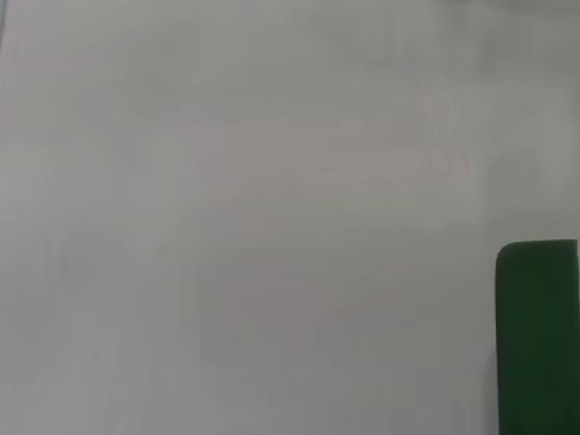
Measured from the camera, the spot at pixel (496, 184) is 30.0 centimetres away.
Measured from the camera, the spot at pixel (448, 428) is 29.1 centimetres away.
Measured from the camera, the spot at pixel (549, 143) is 29.3 centimetres away.
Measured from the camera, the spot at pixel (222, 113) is 37.2 centimetres away.
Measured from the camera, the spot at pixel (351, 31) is 34.5 centimetres away.
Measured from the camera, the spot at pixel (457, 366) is 29.4 centimetres away.
